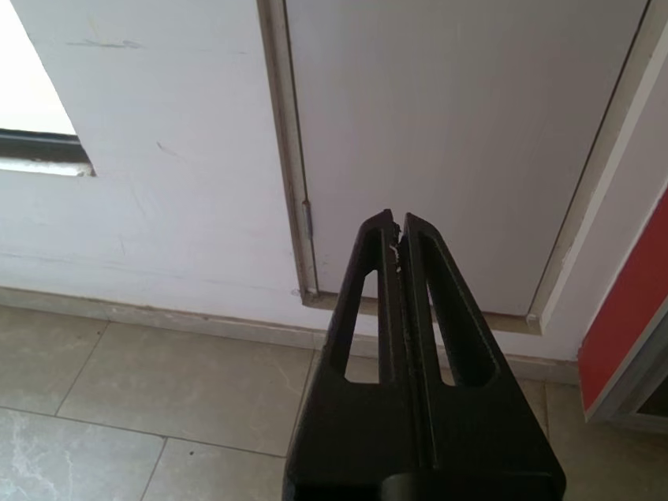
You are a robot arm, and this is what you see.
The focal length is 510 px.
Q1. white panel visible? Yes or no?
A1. yes

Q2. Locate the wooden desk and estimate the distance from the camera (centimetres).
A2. no wooden desk visible

